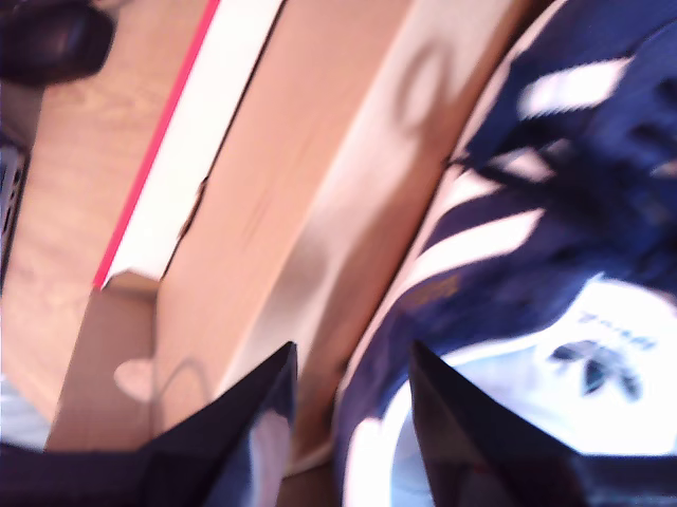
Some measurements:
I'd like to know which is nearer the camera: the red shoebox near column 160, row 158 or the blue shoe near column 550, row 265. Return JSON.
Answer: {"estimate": "blue shoe"}
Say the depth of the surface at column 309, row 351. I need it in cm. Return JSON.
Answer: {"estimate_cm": 21.5}
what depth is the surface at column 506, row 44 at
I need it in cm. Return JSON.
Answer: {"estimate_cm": 19.4}
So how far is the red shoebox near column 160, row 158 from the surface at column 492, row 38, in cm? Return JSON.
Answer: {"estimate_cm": 24.4}
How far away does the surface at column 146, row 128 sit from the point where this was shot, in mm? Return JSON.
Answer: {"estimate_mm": 405}
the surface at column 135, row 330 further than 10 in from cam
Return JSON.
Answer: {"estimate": true}
